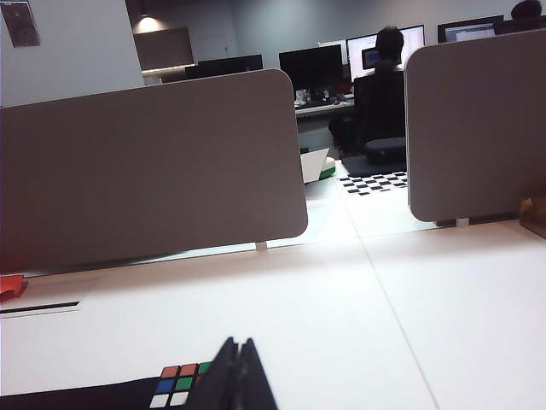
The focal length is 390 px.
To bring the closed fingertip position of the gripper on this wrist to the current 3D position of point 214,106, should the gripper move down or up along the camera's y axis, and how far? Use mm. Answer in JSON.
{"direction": "up", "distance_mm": 208}

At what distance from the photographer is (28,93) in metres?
2.112

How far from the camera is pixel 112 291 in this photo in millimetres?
709

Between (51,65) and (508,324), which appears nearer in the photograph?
(508,324)

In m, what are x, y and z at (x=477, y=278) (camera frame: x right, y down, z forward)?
(0.302, 0.112, 0.590)

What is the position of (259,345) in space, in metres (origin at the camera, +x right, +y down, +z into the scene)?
(-0.024, 0.187, 0.512)

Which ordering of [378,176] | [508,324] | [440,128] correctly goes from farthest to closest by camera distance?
[378,176]
[440,128]
[508,324]

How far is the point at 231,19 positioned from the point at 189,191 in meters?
4.332

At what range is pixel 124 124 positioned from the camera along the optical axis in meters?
0.692

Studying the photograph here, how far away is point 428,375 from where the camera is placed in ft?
1.398

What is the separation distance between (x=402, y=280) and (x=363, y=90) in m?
2.469

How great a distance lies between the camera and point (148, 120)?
690mm

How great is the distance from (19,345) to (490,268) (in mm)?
730

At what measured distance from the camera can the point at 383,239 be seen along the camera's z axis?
75.8cm

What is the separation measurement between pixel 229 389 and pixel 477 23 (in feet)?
13.303

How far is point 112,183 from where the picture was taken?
73.2cm

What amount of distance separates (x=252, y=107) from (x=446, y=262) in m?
0.420

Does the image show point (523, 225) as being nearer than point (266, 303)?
No

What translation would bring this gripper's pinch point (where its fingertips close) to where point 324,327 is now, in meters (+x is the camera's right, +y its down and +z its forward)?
(0.072, 0.131, 0.433)

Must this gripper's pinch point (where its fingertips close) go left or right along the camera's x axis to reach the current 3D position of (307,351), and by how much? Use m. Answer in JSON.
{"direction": "right", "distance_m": 0.046}

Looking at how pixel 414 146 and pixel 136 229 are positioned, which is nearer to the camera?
pixel 414 146

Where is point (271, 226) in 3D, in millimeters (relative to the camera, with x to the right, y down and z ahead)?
(-12, 45, 763)

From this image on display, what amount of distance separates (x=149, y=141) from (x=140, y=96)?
0.079m

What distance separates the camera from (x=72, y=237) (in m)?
0.774

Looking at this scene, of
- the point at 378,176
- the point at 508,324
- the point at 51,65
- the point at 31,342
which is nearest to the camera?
the point at 508,324

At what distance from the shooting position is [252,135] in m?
0.698

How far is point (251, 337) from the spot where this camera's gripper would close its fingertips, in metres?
0.455
